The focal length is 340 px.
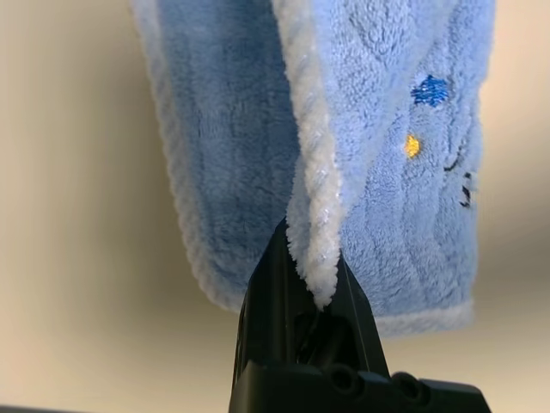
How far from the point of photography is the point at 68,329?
0.698 feet

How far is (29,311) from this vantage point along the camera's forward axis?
21.0 centimetres

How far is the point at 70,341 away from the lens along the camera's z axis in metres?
0.215

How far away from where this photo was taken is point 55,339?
0.705 feet

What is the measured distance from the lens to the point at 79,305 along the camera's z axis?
20.7 centimetres
